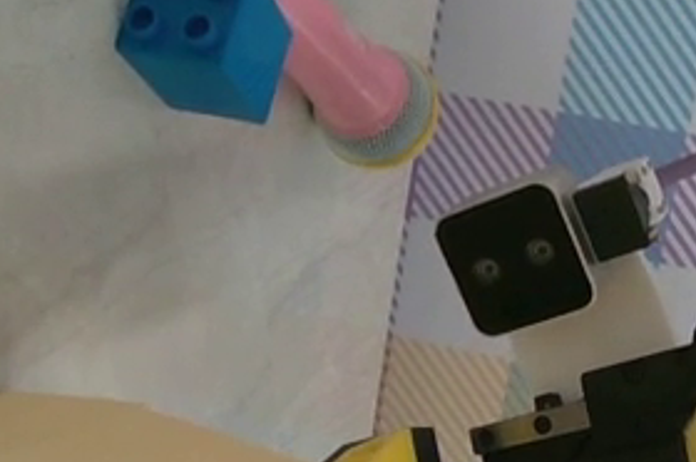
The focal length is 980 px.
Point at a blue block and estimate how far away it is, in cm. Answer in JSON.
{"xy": [205, 33], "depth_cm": 25.4}
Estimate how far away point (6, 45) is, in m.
0.22
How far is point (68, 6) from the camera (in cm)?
23.8
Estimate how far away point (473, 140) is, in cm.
67.3
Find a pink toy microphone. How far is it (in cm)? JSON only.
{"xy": [376, 103], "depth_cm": 38.1}
